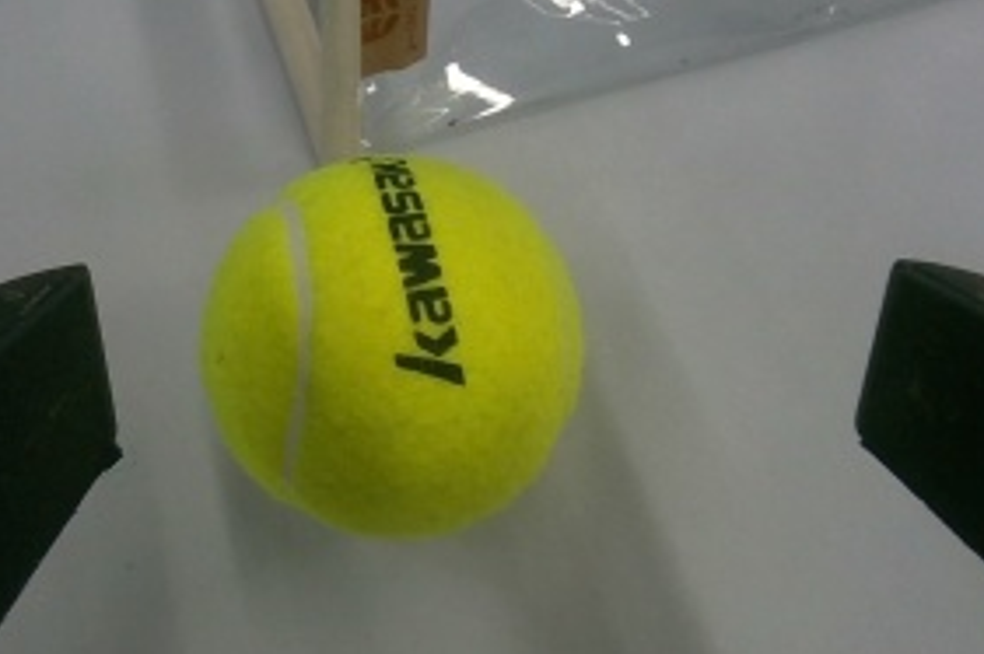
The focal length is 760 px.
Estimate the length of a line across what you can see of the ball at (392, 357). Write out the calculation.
Physical size ≈ 5.9 cm
Edge pixels: (392, 159), (392, 536)
Apparent size = 536 − 159 = 377 px
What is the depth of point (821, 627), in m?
0.145
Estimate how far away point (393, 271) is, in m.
0.107
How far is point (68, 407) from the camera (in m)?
0.079
